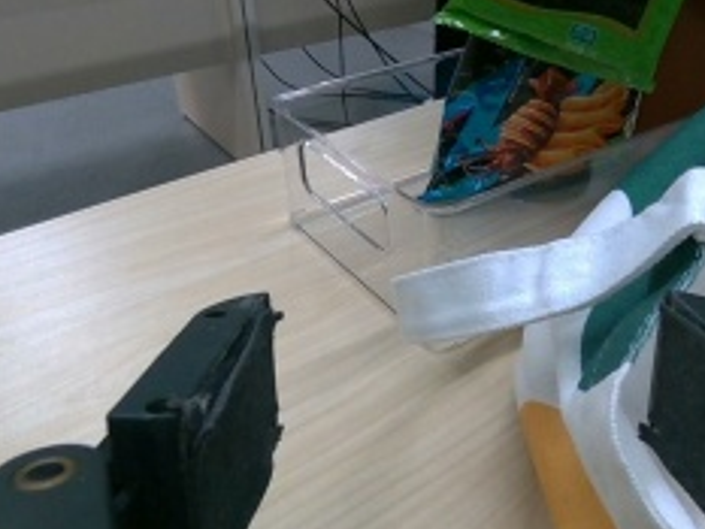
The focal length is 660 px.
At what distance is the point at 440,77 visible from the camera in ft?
1.439

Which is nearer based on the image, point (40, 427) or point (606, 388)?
point (606, 388)

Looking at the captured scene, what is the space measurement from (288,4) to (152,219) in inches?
53.27

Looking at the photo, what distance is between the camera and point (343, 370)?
0.308 meters

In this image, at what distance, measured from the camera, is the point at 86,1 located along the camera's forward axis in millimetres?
1408

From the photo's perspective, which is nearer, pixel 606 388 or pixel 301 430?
pixel 606 388

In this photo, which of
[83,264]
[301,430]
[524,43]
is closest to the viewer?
[301,430]

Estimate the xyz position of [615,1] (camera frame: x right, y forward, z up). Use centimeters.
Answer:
(12.9, 31.3, 12.8)

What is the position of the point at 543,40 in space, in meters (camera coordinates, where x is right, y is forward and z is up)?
(0.097, 0.328, 0.113)

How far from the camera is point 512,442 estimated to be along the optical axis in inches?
10.55

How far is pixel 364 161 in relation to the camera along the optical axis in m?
0.477

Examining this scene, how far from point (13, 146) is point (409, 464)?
2111 millimetres

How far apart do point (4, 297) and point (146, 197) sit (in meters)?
0.113

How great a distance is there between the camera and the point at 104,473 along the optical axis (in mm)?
66

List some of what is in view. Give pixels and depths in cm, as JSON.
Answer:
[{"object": "blue snack bag", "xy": [524, 122], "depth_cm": 36.9}]

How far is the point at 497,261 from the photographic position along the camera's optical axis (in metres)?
0.196

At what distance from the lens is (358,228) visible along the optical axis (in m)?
0.348
